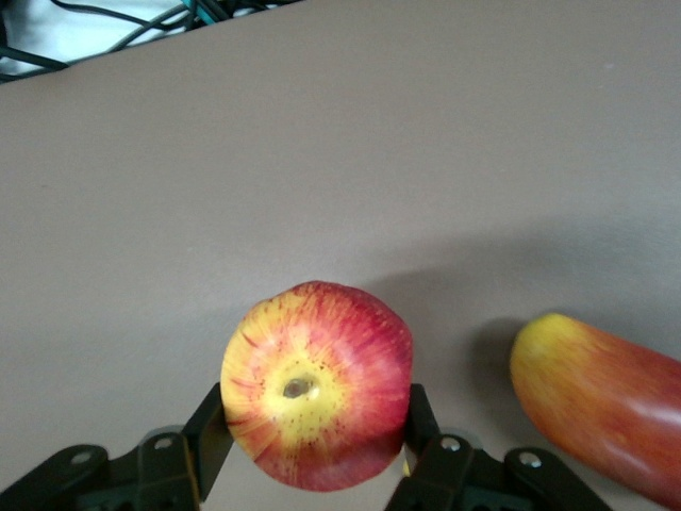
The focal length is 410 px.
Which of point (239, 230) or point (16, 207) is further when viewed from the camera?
point (16, 207)

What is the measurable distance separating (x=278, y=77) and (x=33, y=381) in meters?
0.27

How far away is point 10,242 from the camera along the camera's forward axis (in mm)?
291

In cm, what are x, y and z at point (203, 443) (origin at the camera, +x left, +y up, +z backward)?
(4.2, -5.5, -12.4)

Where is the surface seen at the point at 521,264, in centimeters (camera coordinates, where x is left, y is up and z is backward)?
(-10.3, -0.3, -23.9)

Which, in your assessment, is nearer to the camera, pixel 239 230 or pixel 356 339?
pixel 356 339

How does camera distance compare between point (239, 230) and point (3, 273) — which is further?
point (3, 273)

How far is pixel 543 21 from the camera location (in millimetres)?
246

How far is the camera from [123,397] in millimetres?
270

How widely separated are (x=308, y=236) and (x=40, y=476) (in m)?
0.18

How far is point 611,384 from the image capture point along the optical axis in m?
0.18

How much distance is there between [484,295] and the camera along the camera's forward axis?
24.1cm

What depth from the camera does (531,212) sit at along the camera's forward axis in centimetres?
24.0

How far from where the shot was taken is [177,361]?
26.7cm

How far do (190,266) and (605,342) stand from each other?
0.24 meters

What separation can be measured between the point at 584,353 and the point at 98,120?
332 millimetres

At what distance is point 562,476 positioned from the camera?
0.323 ft
